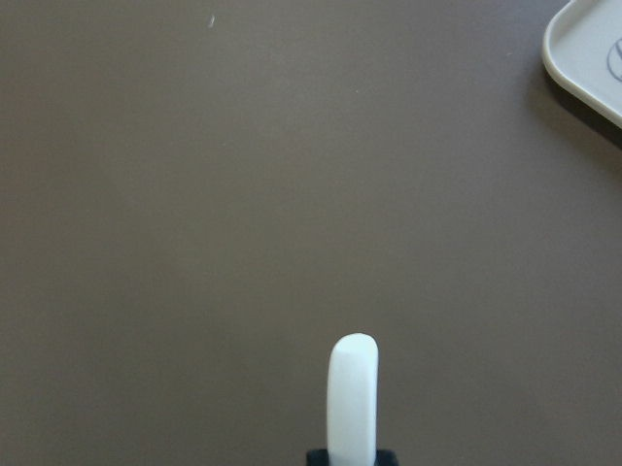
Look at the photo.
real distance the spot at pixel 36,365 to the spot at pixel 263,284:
14.8 centimeters
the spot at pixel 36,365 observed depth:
27.3 centimeters
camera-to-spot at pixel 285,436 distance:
23.9 centimeters
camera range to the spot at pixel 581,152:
25.6 centimeters
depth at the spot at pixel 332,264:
26.2 centimeters
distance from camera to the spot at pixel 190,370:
25.7 centimeters
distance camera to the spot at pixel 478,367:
23.3 centimeters
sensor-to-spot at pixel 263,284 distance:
26.5 centimeters
